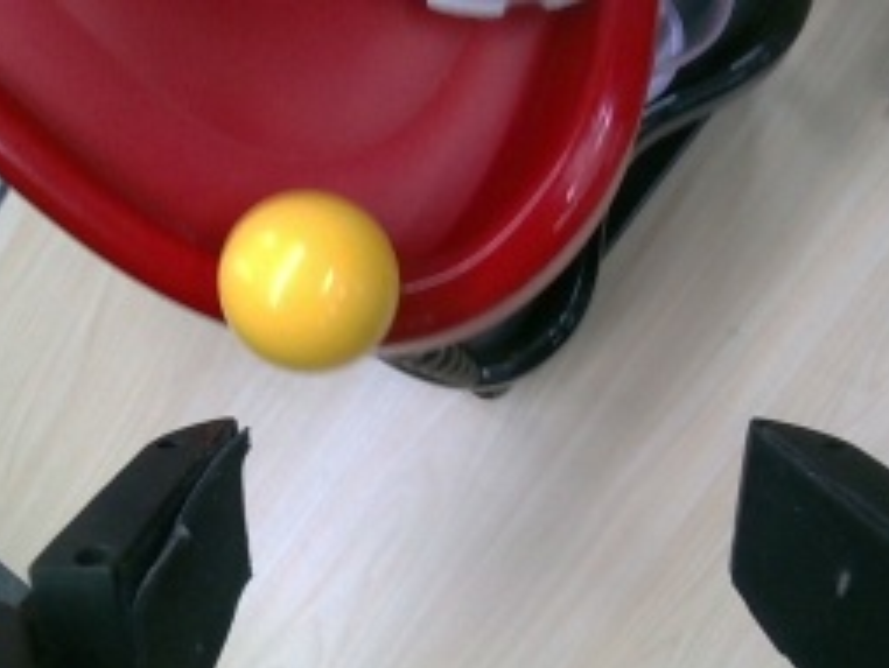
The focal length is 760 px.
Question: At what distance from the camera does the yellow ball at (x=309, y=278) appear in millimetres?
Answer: 124 millimeters

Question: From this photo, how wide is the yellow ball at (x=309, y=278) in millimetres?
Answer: 31 millimeters

